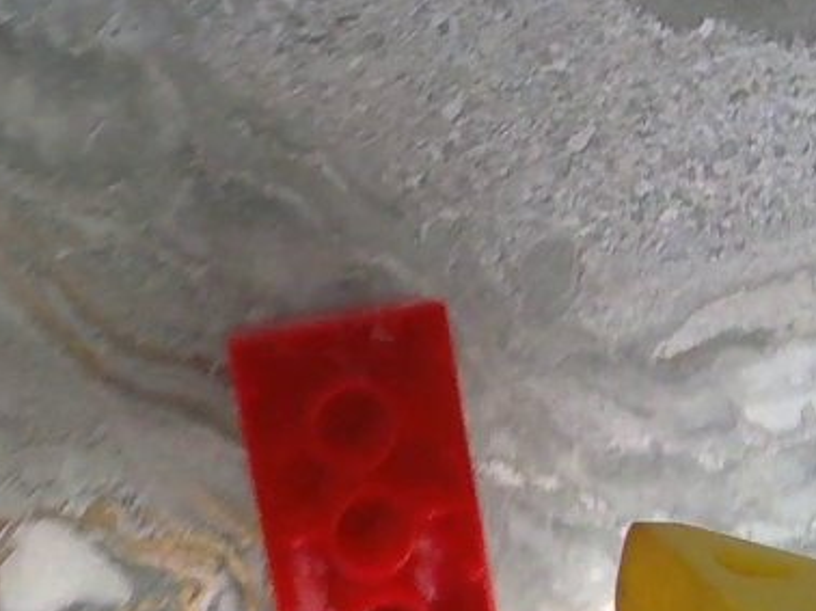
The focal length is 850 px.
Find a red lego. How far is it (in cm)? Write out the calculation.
Location: (374, 523)
Opposite edges: (267, 551), (479, 513)
Size in pixels = sqrt((479 - 267)^2 + (551 - 513)^2) = 215 px
Real size ≈ 3.1 cm
Distance = focal length * real size / size in pixels = 850 * 3.1 / 215 = 12.3 cm
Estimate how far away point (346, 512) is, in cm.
12.2
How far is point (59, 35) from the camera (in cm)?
13.7
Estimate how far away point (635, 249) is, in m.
0.15
